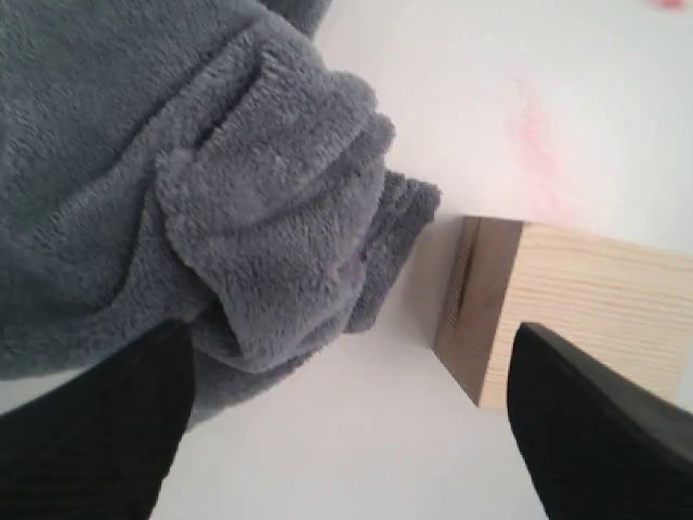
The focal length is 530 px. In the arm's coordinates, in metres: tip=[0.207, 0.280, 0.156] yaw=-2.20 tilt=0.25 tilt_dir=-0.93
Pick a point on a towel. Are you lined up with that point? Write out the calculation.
Towel: at (196, 178)
Spot straight below the gripper: (329, 305)
Error right in the image: about -0.047 m
Error up in the image: about 0.046 m
Image right, in the arm's axes = (cos(yaw), sin(yaw)) = (cos(-2.20), sin(-2.20)) = (-0.589, -0.808)
Image up, in the arm's axes = (-sin(yaw), cos(yaw)) = (0.808, -0.589)
Move = error right * image right + error up * image up = -0.047 * (-0.589, -0.808) + 0.046 * (0.808, -0.589) = (0.065, 0.011) m
Goal = tip + move = (0.207, 0.280) + (0.065, 0.011) = (0.272, 0.291) m
Length of the move = sqrt(0.065^2 + 0.011^2) = 0.066 m
Lined up (within 0.02 m)? 0.066 >= 0.02, so no
